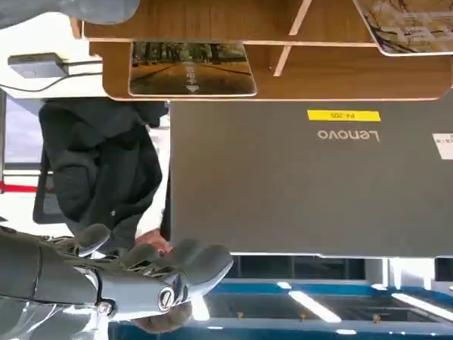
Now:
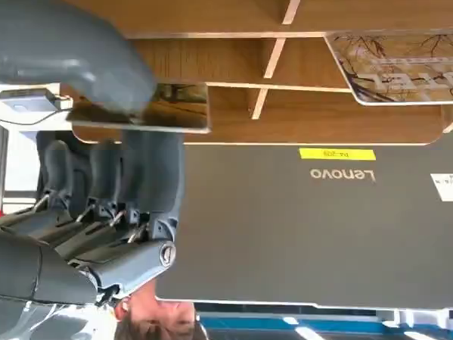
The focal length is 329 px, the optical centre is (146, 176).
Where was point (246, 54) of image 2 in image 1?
[272, 12]
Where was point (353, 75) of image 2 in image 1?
[377, 28]
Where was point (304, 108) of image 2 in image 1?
[322, 66]
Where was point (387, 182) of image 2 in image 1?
[390, 142]
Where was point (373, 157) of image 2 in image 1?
[378, 118]
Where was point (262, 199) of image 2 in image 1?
[271, 159]
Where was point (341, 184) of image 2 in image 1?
[346, 144]
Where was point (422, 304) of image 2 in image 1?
[416, 253]
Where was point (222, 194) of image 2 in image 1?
[233, 155]
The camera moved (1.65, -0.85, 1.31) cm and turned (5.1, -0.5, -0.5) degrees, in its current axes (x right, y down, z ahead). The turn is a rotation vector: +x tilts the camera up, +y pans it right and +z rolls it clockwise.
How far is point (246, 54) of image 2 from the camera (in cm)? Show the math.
Same point in image 1: (272, 12)
Lens distortion: small
With the camera's turn undone = (272, 12) rotated by (-5.1, 0.5, 0.5) degrees = (272, 48)
Parallax in x = 272 − 246 = 26 px
Pixels from centre = 272 − 146 = 126 px
Depth = (focal length × move right − pixels from centre × move ahead) / parallax = (329 × 1.65 − 126 × 1.31) / 26 = (542.85 − 165.06) / 26 = 377.79 / 26 = 14.5 cm
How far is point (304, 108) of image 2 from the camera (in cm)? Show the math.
Same point in image 1: (322, 66)
Lens distortion: small
With the camera's turn undone = (322, 66) rotated by (-5.1, 0.5, 0.5) degrees = (322, 99)
Parallax in x = 322 − 304 = 18 px
Pixels from centre = 322 − 146 = 176 px
Depth = (focal length × move right − pixels from centre × move ahead) / parallax = (329 × 1.65 − 176 × 1.31) / 18 = (542.85 − 230.56) / 18 = 312.29 / 18 = 17.3 cm
